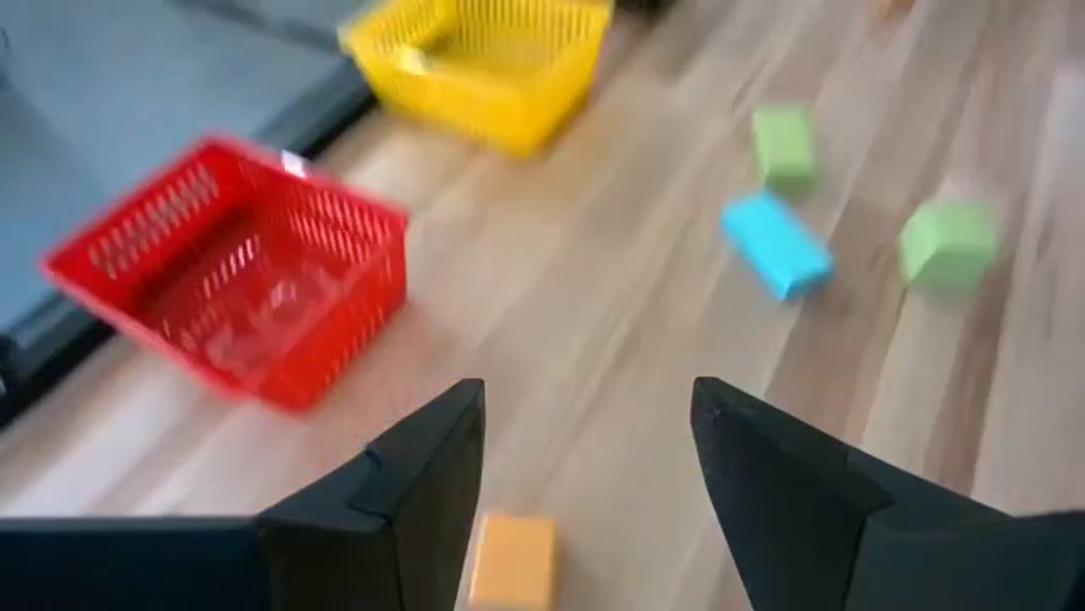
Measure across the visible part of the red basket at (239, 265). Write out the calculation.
Physical size ≈ 15.1 cm
Edges: (133, 193), (370, 338)
Size in the image = √((370 − 133)² + (338 − 193)²) = 278 px
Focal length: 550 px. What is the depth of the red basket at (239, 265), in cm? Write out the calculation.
Distance = focal length × physical size ÷ size in the image = 550 × 15.1 ÷ 278 = 29.9 cm
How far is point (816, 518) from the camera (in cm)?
6.6
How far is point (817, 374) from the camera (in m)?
0.261
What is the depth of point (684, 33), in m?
0.437
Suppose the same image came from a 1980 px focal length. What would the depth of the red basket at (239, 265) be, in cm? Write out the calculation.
Distance = focal length × physical size ÷ size in the image = 1980 × 15.1 ÷ 278 = 107.5 cm
